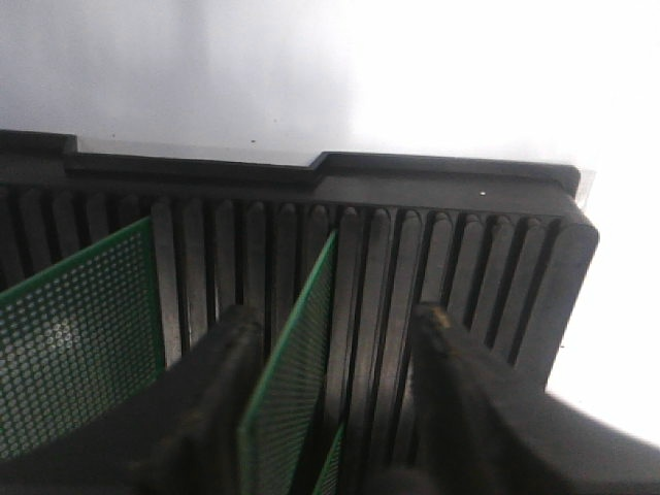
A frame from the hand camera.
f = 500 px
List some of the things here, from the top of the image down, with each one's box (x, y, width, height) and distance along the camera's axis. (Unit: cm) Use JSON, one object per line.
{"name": "black plastic crate", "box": [0, 131, 598, 345], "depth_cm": 15.4}
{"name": "green mesh sheet", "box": [0, 219, 164, 240], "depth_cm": 13.9}
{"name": "green mesh sheet", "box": [238, 232, 98, 263], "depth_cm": 11.6}

